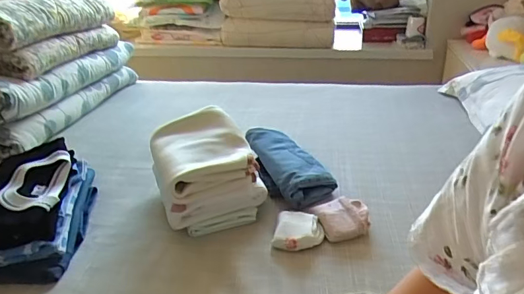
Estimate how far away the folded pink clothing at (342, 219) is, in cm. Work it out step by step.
Endpoints: (307, 210), (369, 226)
Physical size ≈ 10.6 cm
Size in the image = √((369 − 307)² + (226 − 210)²) = 64 px
Focal length ≈ 440 px
Depth = focal length × physical size / size in the image = 440 × 10.6 / 64 = 72.9 cm
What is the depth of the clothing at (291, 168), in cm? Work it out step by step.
Endpoints: (246, 131), (327, 198)
Physical size ≈ 20.2 cm
Size in the image = √((327 − 246)² + (198 − 131)²) = 105 px
Depth = focal length × physical size / size in the image = 440 × 20.2 / 105 = 84.6 cm
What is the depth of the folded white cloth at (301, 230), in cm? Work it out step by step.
Endpoints: (273, 235), (324, 235)
Physical size ≈ 8.2 cm
Size in the image = 324 − 273 = 51 px
Depth = focal length × physical size / size in the image = 440 × 8.2 / 51 = 70.7 cm
